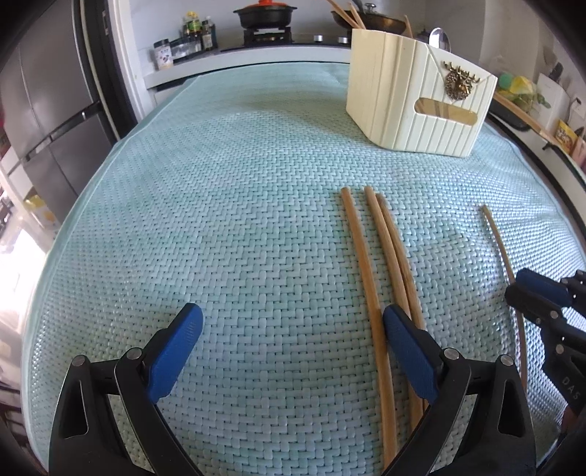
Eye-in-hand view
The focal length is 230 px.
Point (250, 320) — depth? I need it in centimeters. 11.5 cm.
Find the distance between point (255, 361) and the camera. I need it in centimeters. 10.2 cm.
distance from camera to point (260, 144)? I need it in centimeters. 22.0 cm.
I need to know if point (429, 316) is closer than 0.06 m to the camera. No.
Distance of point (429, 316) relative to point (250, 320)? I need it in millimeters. 102 mm.
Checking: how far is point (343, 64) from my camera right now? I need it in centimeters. 49.6 cm.
